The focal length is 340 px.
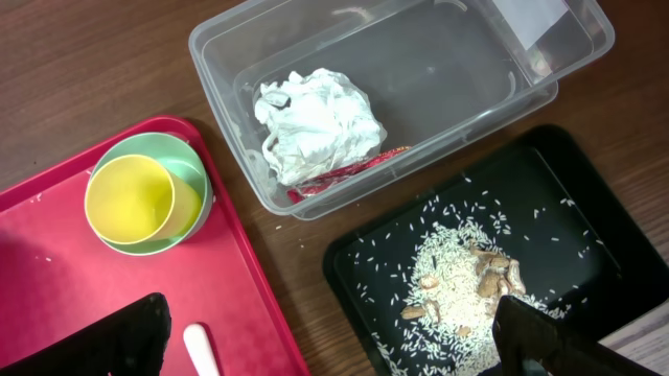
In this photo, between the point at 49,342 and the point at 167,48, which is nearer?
the point at 49,342

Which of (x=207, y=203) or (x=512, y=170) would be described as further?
(x=512, y=170)

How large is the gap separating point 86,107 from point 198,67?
0.207 meters

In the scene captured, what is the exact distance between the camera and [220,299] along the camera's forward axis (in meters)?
0.343

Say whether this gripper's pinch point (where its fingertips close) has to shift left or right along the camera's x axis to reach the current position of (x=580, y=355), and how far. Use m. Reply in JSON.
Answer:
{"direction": "right", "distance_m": 0.047}

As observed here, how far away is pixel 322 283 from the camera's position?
1.128ft

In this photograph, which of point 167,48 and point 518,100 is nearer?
point 518,100

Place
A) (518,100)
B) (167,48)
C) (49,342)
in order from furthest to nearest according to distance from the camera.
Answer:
1. (167,48)
2. (49,342)
3. (518,100)

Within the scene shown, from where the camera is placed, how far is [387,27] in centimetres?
38.9

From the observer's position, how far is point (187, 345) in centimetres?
33.3

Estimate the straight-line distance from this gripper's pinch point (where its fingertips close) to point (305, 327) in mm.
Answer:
265

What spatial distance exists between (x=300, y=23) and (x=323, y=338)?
1.056 feet

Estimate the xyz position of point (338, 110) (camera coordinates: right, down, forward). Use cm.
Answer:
(0.7, -7.4, 32.8)

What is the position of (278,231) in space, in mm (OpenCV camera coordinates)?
(-55, 46, 355)

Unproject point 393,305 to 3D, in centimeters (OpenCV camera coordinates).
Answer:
(6.2, 11.7, 33.4)

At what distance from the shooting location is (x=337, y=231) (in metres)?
0.352

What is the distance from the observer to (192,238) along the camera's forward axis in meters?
0.356

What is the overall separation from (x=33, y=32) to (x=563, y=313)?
0.679m

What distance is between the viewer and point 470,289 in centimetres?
32.9

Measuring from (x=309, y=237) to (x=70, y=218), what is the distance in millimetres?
264

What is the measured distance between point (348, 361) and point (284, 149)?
8.51 inches

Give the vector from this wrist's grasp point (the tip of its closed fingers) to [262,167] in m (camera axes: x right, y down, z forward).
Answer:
(-0.065, -0.053, 0.229)

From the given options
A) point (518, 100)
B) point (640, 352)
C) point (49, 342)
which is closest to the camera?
point (518, 100)

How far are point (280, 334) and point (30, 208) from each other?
31.1 cm

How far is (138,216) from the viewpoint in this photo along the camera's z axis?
1.059 ft

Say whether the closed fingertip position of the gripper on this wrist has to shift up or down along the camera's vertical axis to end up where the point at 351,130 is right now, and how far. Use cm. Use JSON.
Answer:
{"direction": "up", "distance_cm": 8.9}

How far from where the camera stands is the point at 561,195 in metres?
0.345
